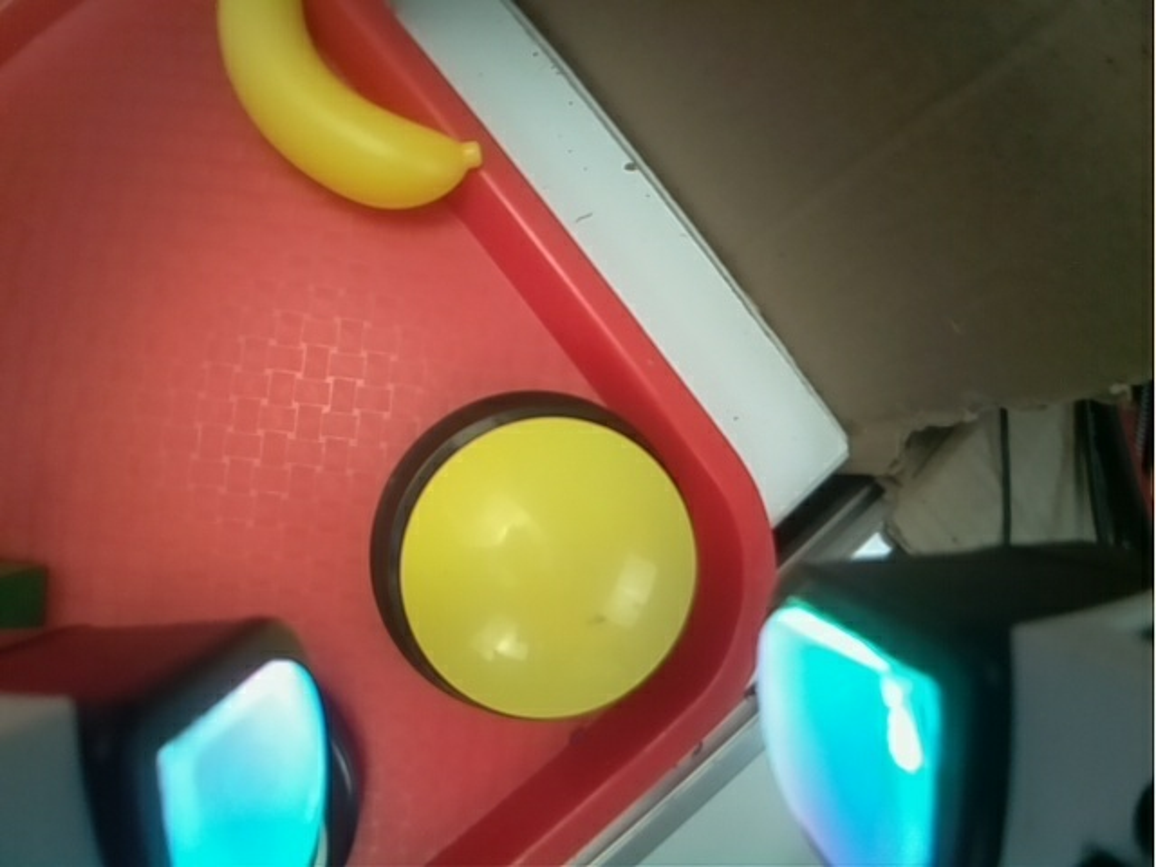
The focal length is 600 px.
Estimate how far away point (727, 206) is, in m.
0.179
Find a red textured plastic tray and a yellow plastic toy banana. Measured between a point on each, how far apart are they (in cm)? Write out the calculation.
Red textured plastic tray: at (230, 342), depth ≈ 15.9 cm
Yellow plastic toy banana: at (383, 161), depth ≈ 14.7 cm
Offset across the image ≈ 6.3 cm
Depth offset = 15.9 − 14.7 = 1.2 cm
Distance = √(offset across the image² + depth offset²) = √(6.3² + 1.2²) = 6.4 cm
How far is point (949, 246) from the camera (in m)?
0.132
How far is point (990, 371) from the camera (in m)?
0.143
